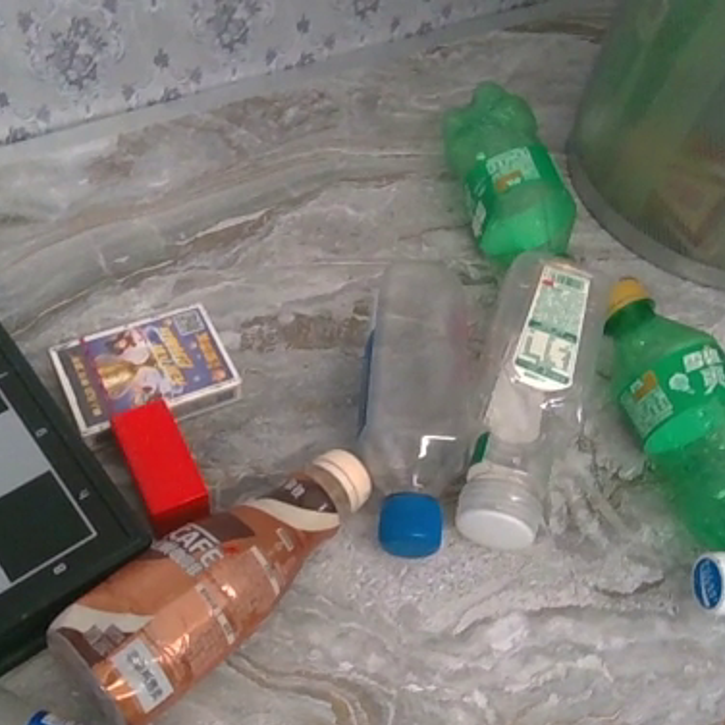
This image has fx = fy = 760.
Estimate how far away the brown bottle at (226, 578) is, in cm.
32.7
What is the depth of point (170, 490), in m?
0.361
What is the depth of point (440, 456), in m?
0.369
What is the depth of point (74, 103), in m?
0.531
